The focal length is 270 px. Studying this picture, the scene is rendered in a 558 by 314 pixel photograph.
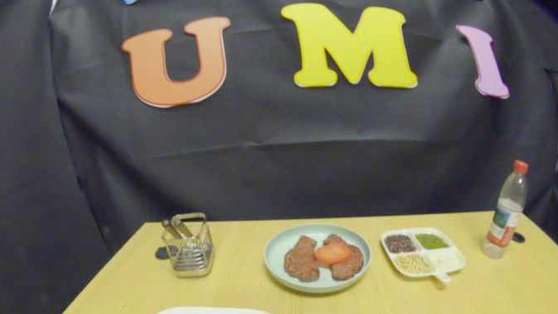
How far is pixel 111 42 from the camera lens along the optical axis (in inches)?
24.65

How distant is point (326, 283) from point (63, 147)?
31.65 inches

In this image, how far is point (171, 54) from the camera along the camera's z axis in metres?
0.660

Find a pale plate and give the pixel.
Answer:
(317, 279)

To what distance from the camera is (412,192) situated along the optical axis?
72.9 centimetres

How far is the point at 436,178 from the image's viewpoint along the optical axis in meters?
0.718

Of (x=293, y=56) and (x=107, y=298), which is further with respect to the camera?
(x=293, y=56)

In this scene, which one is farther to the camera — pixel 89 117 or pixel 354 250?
pixel 89 117

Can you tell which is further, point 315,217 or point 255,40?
point 315,217

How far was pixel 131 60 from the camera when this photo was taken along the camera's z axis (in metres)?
0.650

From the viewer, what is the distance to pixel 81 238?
60.7 centimetres

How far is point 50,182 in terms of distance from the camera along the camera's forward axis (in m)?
0.543

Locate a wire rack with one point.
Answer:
(189, 246)

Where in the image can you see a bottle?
[507, 210]

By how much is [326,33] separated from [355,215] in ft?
1.980

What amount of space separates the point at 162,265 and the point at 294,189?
411mm

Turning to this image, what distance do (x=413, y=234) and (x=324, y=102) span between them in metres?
0.432

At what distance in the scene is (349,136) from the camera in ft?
2.313

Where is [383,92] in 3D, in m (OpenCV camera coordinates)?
(0.291, -0.222, 0.685)

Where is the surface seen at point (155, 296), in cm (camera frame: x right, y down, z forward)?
(-21.4, 26.7, 36.2)
